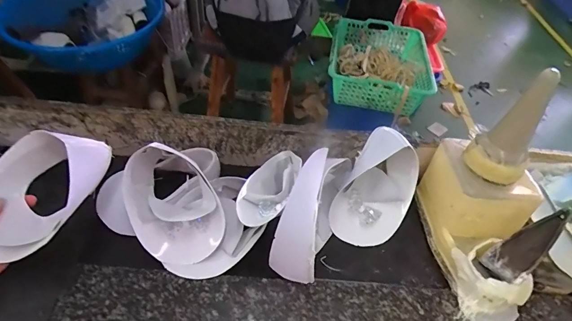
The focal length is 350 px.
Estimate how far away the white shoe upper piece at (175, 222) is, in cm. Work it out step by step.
Edge pixels: (163, 144), (163, 263)
Physical size: about 16.4 cm
Apparent size = 263 - 144 = 119 px
Depth = focal length * physical size / apparent size = 350 * 16.4 / 119 = 48.2 cm
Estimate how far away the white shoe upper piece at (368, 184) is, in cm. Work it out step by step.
Edge pixels: (402, 134), (342, 241)
Physical size: about 18.7 cm
Apparent size = sqrt((402 - 342)^2 + (241 - 134)^2) = 123 px
Depth = focal length * physical size / apparent size = 350 * 18.7 / 123 = 53.2 cm
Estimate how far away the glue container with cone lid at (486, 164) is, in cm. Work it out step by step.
Edge pixels: (417, 190), (553, 94)
Physical size: about 21.5 cm
Apparent size = sqrt((553 - 417)^2 + (190 - 94)^2) = 166 px
Depth = focal length * physical size / apparent size = 350 * 21.5 / 166 = 45.3 cm
